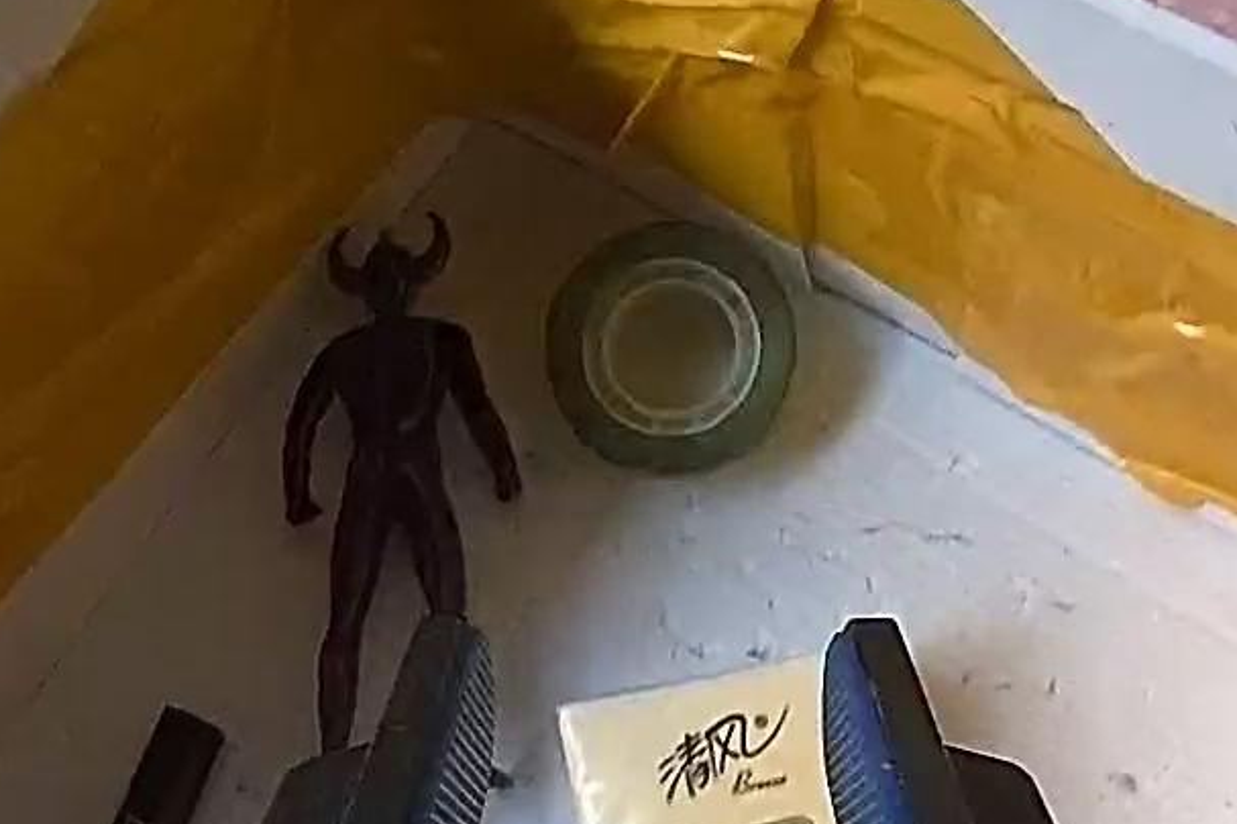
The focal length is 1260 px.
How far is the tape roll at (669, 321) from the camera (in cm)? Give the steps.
Actual span: about 5.1 cm
Edges: (671, 223), (671, 472)
Span in pixels = 472 - 223 = 249 px
Depth = focal length * actual span / span in pixels = 1260 * 5.1 / 249 = 25.8 cm
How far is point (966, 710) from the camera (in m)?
0.21
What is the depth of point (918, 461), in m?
0.23
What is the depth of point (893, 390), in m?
0.24
